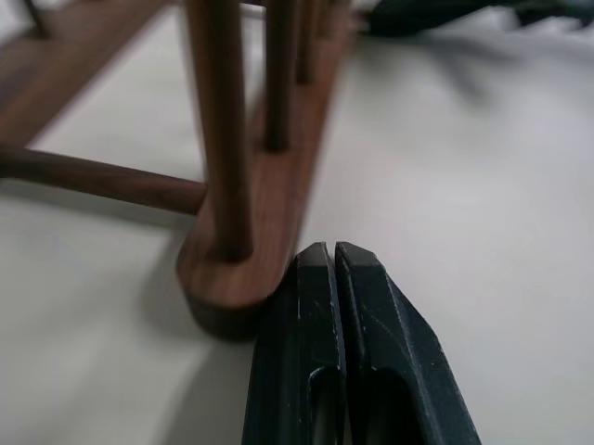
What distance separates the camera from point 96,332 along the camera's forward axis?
0.087 meters

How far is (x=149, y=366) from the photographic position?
84 mm

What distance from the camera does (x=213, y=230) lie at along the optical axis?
0.085 m

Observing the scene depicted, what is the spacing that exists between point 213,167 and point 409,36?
18.6 cm

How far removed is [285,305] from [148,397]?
0.128ft

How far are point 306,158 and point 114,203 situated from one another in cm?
5.7

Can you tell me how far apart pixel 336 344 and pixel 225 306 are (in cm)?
2.5

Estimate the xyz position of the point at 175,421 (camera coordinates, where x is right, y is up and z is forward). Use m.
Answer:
(-0.026, -0.042, 0.078)

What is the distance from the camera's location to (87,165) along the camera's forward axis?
0.106 m

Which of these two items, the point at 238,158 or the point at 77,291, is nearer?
the point at 238,158

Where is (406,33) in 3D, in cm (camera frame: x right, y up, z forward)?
(6.0, 10.7, 20.3)

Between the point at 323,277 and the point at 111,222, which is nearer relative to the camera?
the point at 323,277

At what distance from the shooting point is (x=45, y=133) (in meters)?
0.125

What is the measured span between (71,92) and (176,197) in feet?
0.259

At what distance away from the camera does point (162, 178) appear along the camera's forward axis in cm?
10.6

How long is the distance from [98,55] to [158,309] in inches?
4.95

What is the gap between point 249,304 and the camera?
7.4cm

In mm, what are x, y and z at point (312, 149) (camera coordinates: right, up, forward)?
(4, 22, 109)

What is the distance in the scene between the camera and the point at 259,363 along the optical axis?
61 mm

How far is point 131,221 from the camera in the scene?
10.3 centimetres

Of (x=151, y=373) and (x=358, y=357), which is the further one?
(x=151, y=373)
